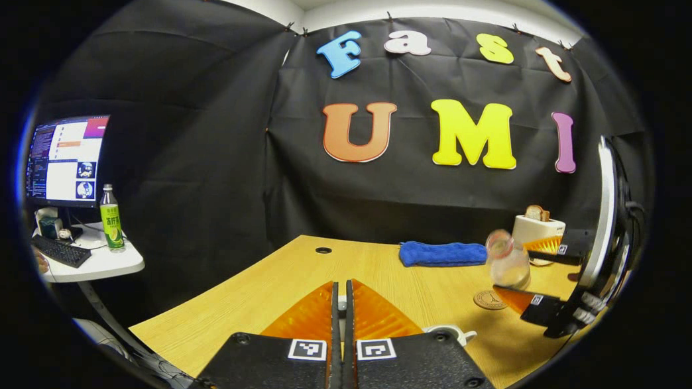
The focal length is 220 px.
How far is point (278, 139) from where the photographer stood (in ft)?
2.863

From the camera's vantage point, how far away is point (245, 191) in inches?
30.96

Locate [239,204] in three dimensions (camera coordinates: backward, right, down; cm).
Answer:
(-76.0, -42.3, 4.5)

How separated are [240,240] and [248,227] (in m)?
0.071

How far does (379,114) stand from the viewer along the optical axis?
782mm

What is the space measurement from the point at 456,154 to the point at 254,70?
0.963 m

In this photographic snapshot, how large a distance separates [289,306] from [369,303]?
26.0 centimetres

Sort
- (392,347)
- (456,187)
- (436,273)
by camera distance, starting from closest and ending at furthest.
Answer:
(392,347) < (436,273) < (456,187)

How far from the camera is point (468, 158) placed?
650 mm

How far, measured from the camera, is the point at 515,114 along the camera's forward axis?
569 millimetres

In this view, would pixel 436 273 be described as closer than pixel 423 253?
Yes

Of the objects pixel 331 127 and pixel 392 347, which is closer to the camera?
pixel 392 347

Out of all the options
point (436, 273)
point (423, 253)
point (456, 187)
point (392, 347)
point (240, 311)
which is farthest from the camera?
point (456, 187)

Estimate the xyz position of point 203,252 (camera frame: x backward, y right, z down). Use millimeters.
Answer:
(-614, -519, 240)

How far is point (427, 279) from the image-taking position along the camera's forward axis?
17.15 inches

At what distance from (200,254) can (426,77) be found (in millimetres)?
1184

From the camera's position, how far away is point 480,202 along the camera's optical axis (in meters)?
0.629

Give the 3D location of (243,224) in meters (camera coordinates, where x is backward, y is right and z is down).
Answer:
(-0.772, -0.414, 0.137)

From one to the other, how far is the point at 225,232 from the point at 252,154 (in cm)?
38.3

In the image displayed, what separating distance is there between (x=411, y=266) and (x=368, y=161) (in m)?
0.453

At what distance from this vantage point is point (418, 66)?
2.349 ft

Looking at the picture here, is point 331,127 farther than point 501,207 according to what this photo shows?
Yes

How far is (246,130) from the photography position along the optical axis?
2.528 feet
